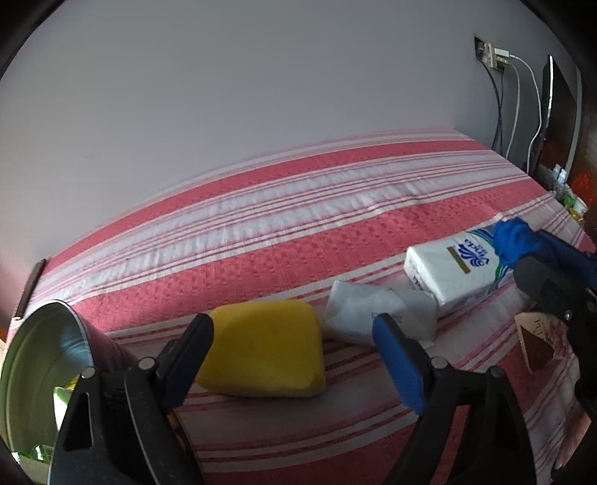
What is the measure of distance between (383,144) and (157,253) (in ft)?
1.224

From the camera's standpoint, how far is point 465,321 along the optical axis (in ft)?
0.402

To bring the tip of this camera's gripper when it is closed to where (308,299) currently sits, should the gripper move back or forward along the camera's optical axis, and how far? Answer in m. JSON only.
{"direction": "forward", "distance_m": 0.029}

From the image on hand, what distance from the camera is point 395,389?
10.6cm

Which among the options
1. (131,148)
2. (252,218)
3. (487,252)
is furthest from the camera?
(131,148)

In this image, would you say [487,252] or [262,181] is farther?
[262,181]

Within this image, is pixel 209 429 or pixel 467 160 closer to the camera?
pixel 209 429

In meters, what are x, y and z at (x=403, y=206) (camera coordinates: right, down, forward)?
(0.116, -0.050, 0.214)

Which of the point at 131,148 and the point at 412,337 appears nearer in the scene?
the point at 412,337

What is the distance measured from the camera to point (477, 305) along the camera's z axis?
0.417 ft

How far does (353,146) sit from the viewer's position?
0.333m

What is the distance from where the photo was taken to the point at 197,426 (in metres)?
0.103

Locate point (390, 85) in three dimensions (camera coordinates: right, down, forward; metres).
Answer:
(0.179, -0.310, 0.303)

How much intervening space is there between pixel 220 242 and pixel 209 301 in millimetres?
67

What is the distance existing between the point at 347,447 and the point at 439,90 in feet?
1.947

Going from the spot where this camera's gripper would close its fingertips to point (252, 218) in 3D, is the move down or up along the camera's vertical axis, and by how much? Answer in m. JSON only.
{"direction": "up", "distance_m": 0.074}

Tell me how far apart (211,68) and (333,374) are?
370 mm

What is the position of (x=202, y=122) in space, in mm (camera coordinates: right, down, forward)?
(-131, -195, 277)

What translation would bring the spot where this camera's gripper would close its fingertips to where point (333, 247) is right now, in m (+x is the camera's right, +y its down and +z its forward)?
(0.035, -0.041, 0.058)

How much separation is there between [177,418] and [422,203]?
0.290 metres

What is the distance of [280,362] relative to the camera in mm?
103

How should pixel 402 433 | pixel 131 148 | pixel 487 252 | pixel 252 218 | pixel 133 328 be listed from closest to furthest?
pixel 402 433 < pixel 487 252 < pixel 133 328 < pixel 252 218 < pixel 131 148

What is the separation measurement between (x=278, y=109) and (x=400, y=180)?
20.8 centimetres

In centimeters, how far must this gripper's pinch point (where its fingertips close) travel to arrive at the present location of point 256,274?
6.1

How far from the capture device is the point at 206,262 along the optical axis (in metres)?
0.199

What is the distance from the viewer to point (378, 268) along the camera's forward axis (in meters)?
0.168

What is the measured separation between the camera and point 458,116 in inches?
14.73
